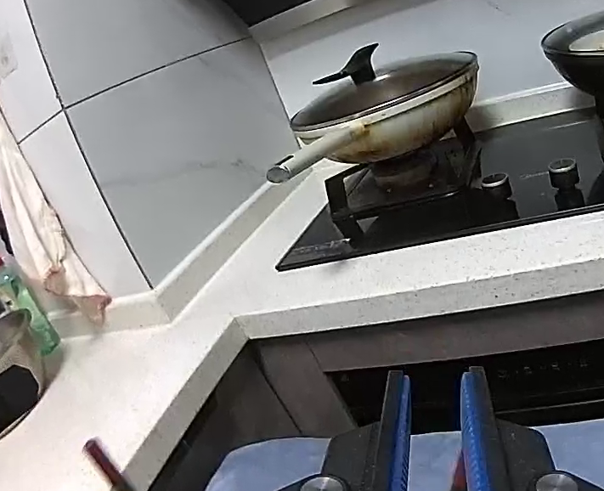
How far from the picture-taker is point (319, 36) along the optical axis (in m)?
1.08

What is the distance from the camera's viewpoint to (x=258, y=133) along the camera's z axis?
109.7 cm

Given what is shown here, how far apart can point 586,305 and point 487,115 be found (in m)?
0.58

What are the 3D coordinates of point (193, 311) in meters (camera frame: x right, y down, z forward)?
(-0.168, 0.097, 0.789)

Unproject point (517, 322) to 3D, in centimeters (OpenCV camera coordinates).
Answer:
(24.2, 8.8, 55.6)

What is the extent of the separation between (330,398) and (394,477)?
687mm

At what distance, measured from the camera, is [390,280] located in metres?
0.62

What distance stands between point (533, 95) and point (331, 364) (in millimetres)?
657

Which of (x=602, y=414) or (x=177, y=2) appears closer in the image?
(x=602, y=414)

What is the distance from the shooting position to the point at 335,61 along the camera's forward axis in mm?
1094

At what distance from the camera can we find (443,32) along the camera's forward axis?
969mm

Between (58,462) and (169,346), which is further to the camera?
(169,346)

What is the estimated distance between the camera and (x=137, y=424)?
0.57 metres

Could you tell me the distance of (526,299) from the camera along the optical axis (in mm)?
526

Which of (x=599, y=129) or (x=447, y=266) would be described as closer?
(x=447, y=266)

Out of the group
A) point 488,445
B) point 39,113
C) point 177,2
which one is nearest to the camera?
point 488,445

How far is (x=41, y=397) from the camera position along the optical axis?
0.77 metres

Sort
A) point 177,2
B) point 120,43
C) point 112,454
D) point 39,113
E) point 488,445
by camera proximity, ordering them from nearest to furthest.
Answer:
point 488,445 → point 112,454 → point 39,113 → point 120,43 → point 177,2

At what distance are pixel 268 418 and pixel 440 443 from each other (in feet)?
1.19

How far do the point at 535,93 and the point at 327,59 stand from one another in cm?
44.8

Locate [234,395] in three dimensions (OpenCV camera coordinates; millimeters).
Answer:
(-96, 199, 691)

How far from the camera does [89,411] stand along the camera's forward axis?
65.2 centimetres

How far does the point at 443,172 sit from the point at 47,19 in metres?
0.67
